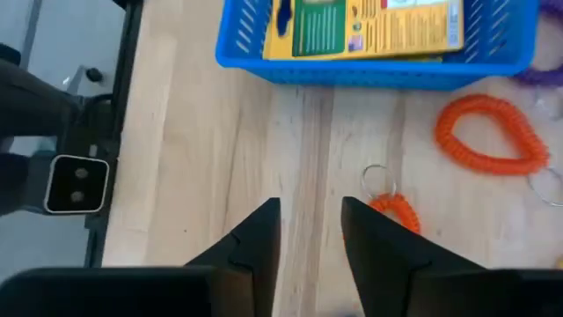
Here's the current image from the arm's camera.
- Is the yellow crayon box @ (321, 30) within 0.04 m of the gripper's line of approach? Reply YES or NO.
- NO
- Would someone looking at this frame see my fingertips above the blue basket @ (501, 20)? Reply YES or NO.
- NO
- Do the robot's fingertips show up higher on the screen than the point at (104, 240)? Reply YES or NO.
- YES
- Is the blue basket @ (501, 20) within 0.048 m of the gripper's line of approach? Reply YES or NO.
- NO
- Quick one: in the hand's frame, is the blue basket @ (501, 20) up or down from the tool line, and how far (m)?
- 0.071 m up
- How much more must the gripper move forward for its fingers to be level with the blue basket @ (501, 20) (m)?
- approx. 0.054 m
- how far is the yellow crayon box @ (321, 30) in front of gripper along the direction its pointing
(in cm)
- approx. 10.1 cm
